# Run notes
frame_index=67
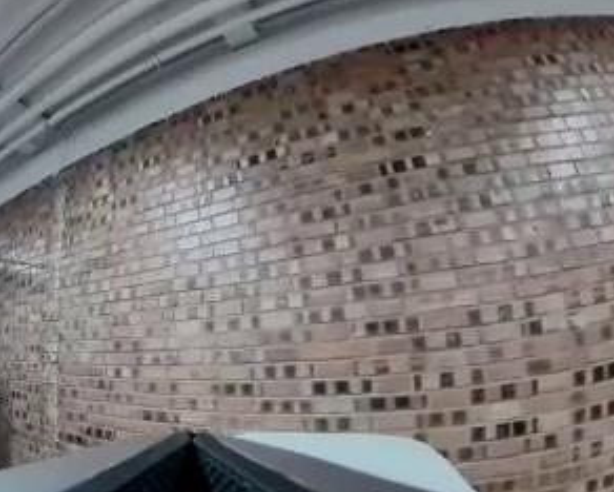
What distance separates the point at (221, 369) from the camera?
Roughly 3.6ft
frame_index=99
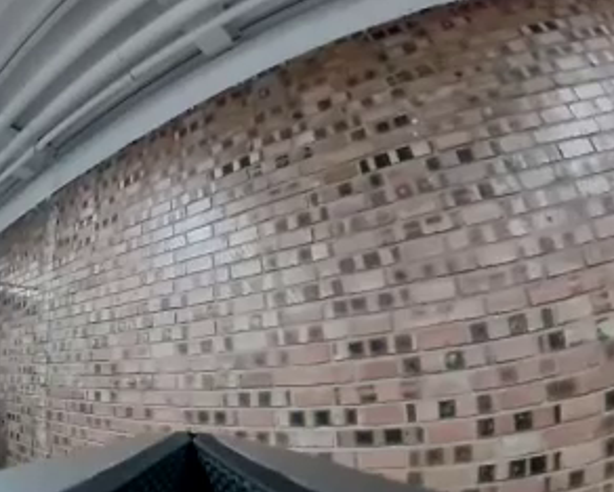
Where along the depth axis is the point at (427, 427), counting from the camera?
Roughly 2.5ft
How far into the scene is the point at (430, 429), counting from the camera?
Roughly 2.5ft
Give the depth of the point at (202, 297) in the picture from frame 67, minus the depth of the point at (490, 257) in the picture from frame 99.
1.1ft
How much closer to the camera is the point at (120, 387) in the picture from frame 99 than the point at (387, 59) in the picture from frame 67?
0.9ft
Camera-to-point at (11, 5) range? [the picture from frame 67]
Roughly 3.3ft
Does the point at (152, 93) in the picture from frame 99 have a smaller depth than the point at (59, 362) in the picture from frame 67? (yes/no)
No
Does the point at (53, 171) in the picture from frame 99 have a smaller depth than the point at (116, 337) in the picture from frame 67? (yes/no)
No
